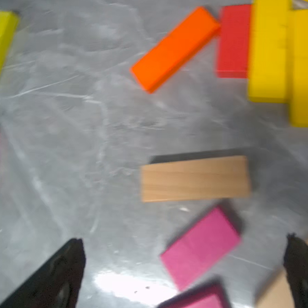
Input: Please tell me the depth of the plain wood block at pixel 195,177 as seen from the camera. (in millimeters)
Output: The plain wood block at pixel 195,177 sits about 190 mm away.
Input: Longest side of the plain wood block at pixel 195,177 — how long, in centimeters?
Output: 9 cm or so.
